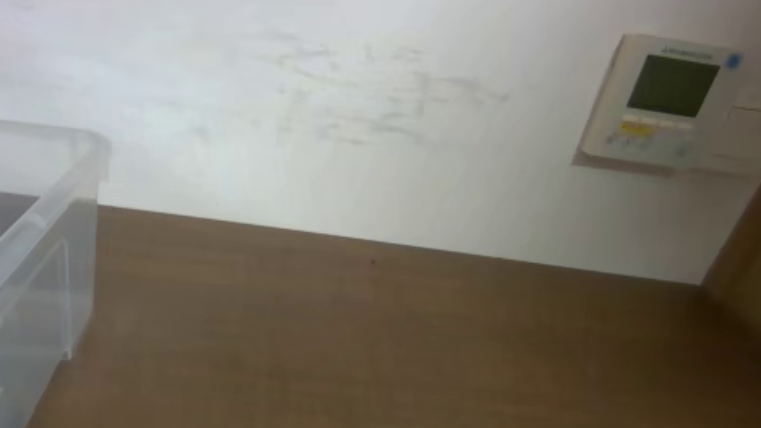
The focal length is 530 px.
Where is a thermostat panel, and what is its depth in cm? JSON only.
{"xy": [667, 98], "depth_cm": 54.4}
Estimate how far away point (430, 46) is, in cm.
52.4
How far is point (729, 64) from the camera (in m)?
0.529
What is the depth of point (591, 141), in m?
0.567
